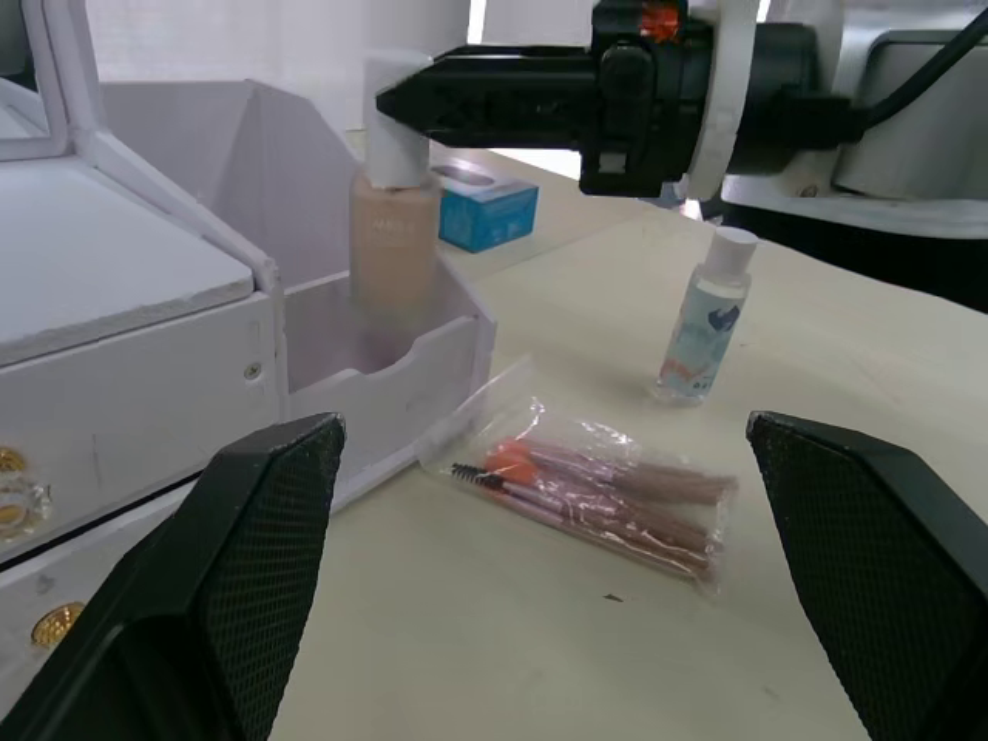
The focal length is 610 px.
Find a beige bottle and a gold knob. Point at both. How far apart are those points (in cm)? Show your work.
Beige bottle: at (395, 196), depth ≈ 22.9 cm
Gold knob: at (53, 625), depth ≈ 16.2 cm
Gap across the image ≈ 15.8 cm
Depth gap = 22.9 - 16.2 = 6.7 cm
Total distance = √(gap across the image² + depth gap²) = √(15.8² + 6.7²) = 17.2 cm
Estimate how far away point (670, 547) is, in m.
0.265
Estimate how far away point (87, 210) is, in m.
0.204
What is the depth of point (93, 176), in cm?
22.6
